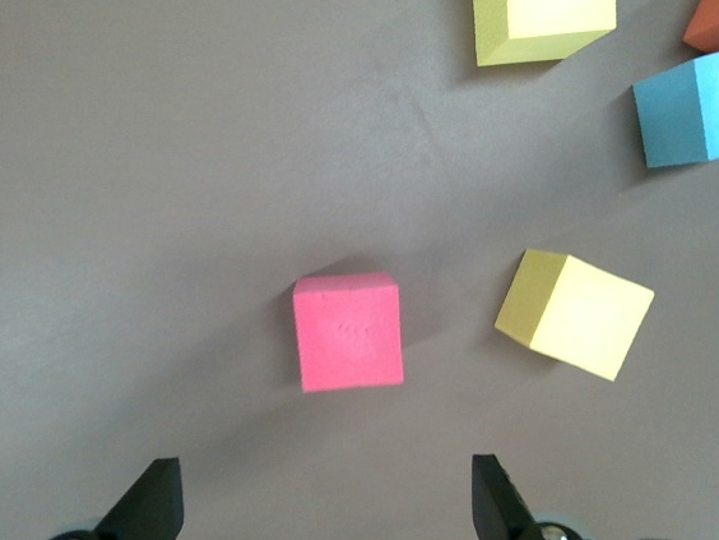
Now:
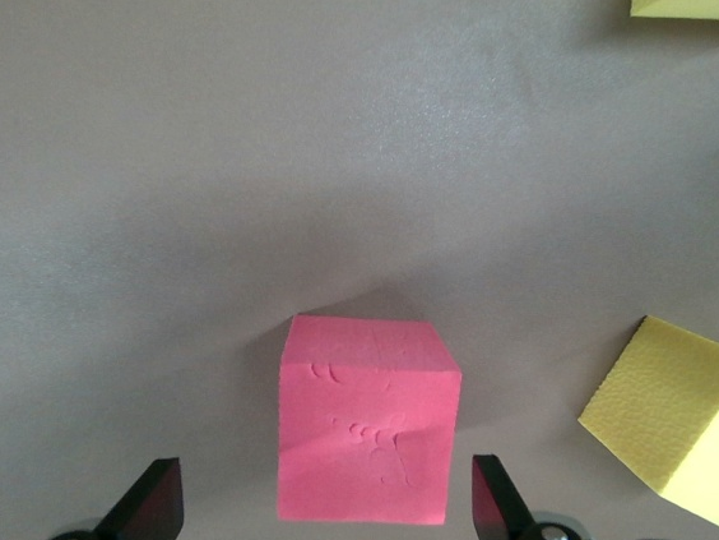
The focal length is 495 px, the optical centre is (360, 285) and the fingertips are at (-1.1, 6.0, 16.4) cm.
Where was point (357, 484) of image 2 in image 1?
[348, 362]
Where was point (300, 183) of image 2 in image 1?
[290, 194]
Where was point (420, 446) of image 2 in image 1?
[381, 333]
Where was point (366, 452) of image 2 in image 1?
[350, 341]
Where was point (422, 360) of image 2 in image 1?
[377, 283]
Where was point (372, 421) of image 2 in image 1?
[351, 322]
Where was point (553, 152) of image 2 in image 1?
[446, 153]
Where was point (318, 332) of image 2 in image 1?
[314, 281]
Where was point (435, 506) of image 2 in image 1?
[396, 370]
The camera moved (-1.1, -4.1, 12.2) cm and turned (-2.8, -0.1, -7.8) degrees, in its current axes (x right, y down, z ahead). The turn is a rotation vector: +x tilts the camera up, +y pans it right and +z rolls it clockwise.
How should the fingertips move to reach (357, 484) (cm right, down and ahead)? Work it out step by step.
In image 1: (348, 362)
Lens distortion: small
Without the rotation = (348, 362) rotated by (2.8, 0.1, 7.8) degrees = (340, 335)
Shift in y = 335 − 484 = -149 px
Pixels from centre = 335 − 285 = 50 px
Depth = (focal length × move down − pixels from centre × move ahead) ÷ shift = (495 × (-4.1) − 50 × 12.2) ÷ (-149) = (-2029.5 − 610) ÷ (-149) = -2639.5 ÷ (-149) = 17.7 cm
Right of the camera = (x − centre x) × depth ÷ focal length = (357 − 360) × 17.7 ÷ 495 = -0.1 cm
Down from the camera = (y − centre y) × depth ÷ focal length = (484 − 285) × 17.7 ÷ 495 = 7.1 cm
From the fingertips = (right, down, depth) − fingertips = (-0.1, 7.1, 17.7) − (-1.1, 6.0, 16.4) = (1.0, 1.1, 1.3) cm
Between the fingers? maybe
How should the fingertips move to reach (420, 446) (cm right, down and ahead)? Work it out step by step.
In image 1: (381, 333)
Lens distortion: small
Without the rotation = (381, 333) rotated by (2.8, 0.1, 7.8) degrees = (377, 311)
Shift in y = 311 − 446 = -135 px
Pixels from centre = 311 − 285 = 26 px
Depth = (focal length × move down − pixels from centre × move ahead) ÷ shift = (495 × (-4.1) − 26 × 12.2) ÷ (-135) = (-2029.5 − 317.2) ÷ (-135) = -2346.7 ÷ (-135) = 17.4 cm
Right of the camera = (x − centre x) × depth ÷ focal length = (420 − 360) × 17.4 ÷ 495 = 2.1 cm
Down from the camera = (y − centre y) × depth ÷ focal length = (446 − 285) × 17.4 ÷ 495 = 5.7 cm
From the fingertips = (right, down, depth) − fingertips = (2.1, 5.7, 17.4) − (-1.1, 6.0, 16.4) = (3.2, -0.3, 1.0) cm
Between the fingers? maybe
